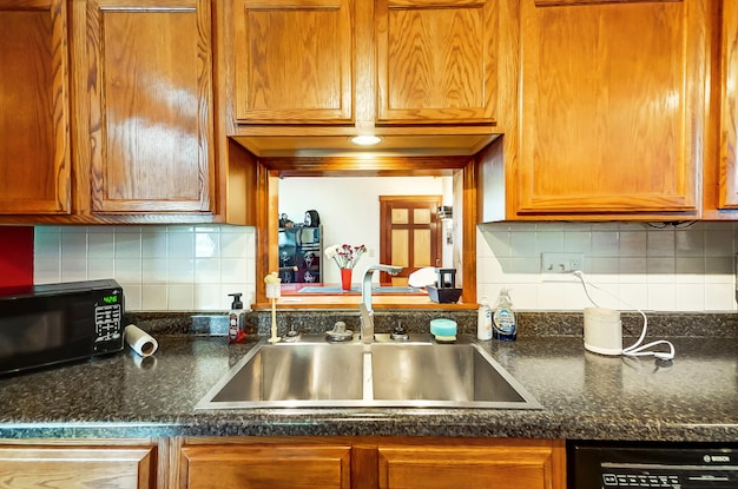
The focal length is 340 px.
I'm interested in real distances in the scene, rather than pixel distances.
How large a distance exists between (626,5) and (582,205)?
0.62 m

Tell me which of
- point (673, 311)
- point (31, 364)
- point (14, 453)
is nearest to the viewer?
point (14, 453)

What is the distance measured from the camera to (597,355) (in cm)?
118

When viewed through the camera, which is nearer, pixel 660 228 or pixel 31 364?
pixel 31 364

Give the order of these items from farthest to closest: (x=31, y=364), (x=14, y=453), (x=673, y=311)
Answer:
(x=673, y=311) → (x=31, y=364) → (x=14, y=453)

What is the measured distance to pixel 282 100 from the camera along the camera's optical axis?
1064 mm

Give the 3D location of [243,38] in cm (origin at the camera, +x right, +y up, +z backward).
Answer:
(-39, 64, -106)

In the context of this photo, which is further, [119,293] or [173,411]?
[119,293]

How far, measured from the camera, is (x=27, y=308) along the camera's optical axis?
3.32 ft

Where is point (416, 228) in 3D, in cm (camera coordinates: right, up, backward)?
(75, 26, -537)

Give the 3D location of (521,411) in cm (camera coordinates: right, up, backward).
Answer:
(35, -38, -78)

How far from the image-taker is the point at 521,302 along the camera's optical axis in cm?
141

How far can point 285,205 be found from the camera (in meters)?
5.52

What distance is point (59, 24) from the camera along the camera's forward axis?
105cm

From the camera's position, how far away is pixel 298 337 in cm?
131

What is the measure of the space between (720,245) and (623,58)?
0.90 m

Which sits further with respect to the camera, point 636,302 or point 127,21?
point 636,302

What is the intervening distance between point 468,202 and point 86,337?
144cm

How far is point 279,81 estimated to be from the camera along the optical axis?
1.06m

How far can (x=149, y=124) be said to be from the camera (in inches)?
41.7

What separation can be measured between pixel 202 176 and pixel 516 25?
1.08 metres

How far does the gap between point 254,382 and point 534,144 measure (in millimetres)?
1169

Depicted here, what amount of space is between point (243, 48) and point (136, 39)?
339 mm
